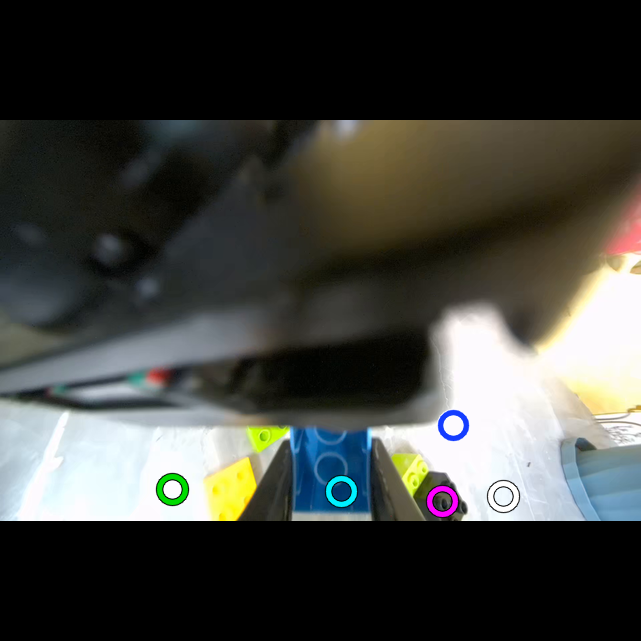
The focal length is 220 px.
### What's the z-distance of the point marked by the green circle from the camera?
15.8 cm

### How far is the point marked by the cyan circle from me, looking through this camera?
8.8 cm

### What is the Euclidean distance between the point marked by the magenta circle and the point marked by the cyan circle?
15.8 cm

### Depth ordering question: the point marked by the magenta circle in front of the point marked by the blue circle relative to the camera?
yes

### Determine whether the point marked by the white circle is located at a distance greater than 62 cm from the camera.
no

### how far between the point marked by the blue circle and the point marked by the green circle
32.0 cm

